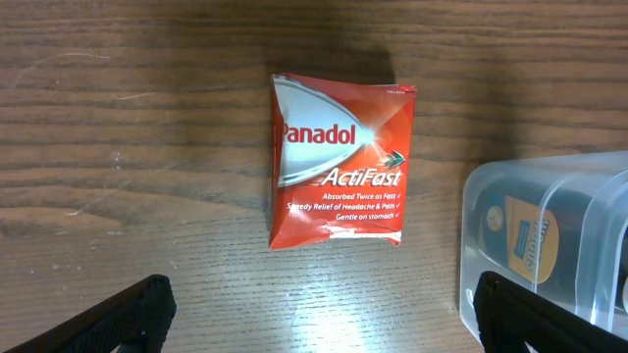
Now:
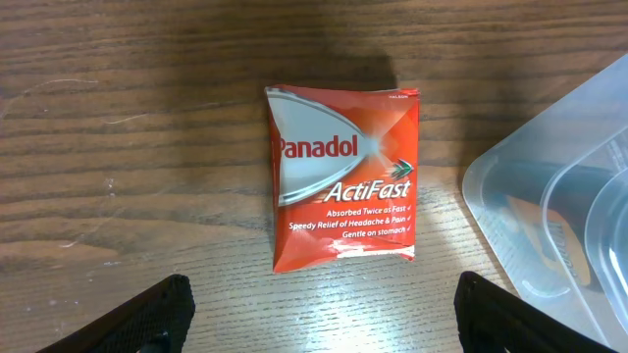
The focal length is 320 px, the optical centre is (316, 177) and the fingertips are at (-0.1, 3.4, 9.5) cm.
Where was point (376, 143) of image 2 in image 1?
[372, 134]
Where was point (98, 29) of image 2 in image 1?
[112, 7]
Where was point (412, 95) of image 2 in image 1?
[409, 91]
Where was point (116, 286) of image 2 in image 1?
[118, 255]
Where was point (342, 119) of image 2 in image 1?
[343, 109]
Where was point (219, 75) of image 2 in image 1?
[227, 60]
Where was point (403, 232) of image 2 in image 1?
[392, 218]
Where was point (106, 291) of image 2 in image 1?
[108, 259]
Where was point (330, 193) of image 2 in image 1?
[327, 177]
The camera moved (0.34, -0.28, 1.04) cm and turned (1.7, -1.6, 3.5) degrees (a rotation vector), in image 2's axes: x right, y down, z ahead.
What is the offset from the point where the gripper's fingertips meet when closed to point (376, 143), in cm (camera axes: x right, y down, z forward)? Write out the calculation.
In image 1: (372, 134)
Lens distortion: small
Corrected for the turn = (372, 134) rotated by (-1.7, 1.6, -3.5) degrees = (379, 140)
Disparity in x = 379 - 376 = 3 px, too small to triangulate
Estimated depth ≈ 14.1 cm
Right of the camera = (x - centre x) · depth / focal length = (376 - 316) · 14.1 / 320 = 2.6 cm
Down from the camera = (y - centre y) · depth / focal length = (143 - 177) · 14.1 / 320 = -1.5 cm
Offset = (right, down, depth) - fingertips = (2.6, -1.5, 14.1) - (-0.1, 3.4, 9.5) = (2.7, -4.9, 4.6) cm
Would closing now pinch that exact spot? no
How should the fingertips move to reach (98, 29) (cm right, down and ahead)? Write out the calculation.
In image 1: (112, 7)
Lens distortion: small
Corrected for the turn = (112, 7) rotated by (-1.7, 1.6, -3.5) degrees = (118, 34)
Disparity in x = 118 - 98 = 20 px
Pixels from centre = 118 - 316 = -198 px
Depth = (focal length · move right - pixels from centre · move ahead) / disparity = (320 · 0.34 - (-198) · 1.04) / 20 = (108.8 - (-205.92)) / 20 = 314.72 / 20 = 15.7 cm
Right of the camera ≈ -10.8 cm
Down from the camera ≈ -7.4 cm
Offset = (right, down, depth) - fingertips = (-10.8, -7.4, 15.7) - (-0.1, 3.4, 9.5) = (-10.7, -10.8, 6.2) cm
Would closing now pinch that exact spot? no
